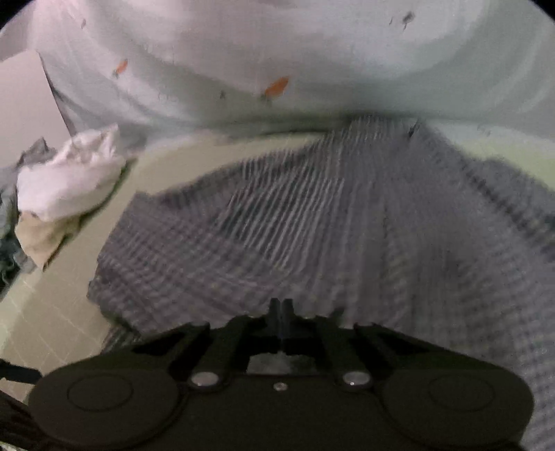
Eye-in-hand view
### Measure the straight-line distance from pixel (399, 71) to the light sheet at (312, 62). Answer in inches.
around 6.1 inches

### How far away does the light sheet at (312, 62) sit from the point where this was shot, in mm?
around 377 millimeters

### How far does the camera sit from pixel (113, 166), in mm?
around 454 millimeters

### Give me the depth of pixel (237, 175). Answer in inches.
around 14.1 inches

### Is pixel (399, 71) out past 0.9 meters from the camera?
no

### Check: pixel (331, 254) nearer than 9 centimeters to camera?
no

